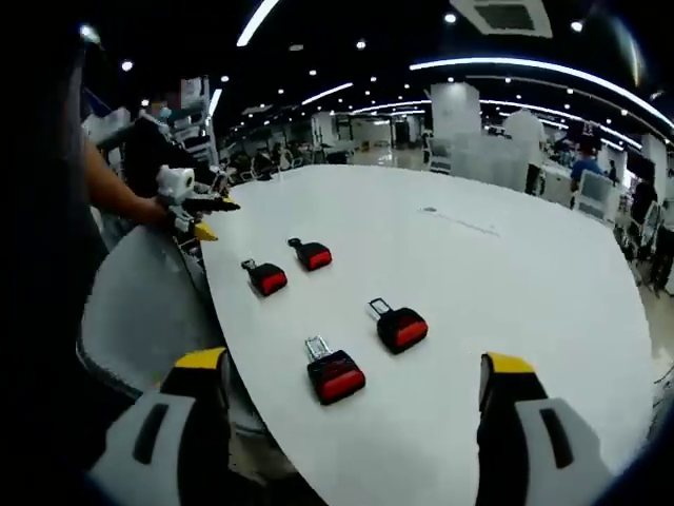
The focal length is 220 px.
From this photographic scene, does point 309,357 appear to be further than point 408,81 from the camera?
No

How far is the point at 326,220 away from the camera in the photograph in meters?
0.623

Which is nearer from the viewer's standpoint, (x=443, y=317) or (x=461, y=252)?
(x=443, y=317)

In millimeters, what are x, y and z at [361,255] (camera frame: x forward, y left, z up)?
(443, -34, 6)

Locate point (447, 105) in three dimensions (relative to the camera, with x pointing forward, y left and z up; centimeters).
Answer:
(387.9, -237.1, 352.5)

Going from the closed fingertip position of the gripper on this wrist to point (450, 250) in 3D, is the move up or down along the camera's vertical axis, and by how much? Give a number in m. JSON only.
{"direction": "up", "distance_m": 0.079}

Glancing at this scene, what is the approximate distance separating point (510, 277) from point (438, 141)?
325.6cm

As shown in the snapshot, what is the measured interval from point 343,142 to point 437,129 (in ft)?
7.861

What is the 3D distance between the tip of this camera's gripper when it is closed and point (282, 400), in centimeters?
14.1

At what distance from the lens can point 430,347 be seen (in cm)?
24.6

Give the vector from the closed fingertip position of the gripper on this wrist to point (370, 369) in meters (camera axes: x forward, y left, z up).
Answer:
(0.106, -0.025, -0.065)

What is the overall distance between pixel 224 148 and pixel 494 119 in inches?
275.97

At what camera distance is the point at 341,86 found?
4.455 meters

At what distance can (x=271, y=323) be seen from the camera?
30.7cm

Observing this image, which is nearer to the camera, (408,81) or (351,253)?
(351,253)

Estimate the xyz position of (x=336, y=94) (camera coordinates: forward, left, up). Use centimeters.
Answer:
(481.6, 21.5, 439.7)

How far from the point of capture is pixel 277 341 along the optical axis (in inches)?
10.91

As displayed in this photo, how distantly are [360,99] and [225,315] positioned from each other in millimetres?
6606

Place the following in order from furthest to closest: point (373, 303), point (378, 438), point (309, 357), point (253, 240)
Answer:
point (253, 240) → point (373, 303) → point (309, 357) → point (378, 438)

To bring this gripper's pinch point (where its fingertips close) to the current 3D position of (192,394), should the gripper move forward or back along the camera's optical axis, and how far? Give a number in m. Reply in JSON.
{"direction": "back", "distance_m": 0.064}

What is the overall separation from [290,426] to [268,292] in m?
0.228

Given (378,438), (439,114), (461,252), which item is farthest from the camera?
(439,114)

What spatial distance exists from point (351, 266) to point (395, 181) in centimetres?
72.3

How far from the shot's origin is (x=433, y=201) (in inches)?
27.73

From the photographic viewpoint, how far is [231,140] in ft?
15.916

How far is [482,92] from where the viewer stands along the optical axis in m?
3.482

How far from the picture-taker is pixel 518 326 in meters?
0.239
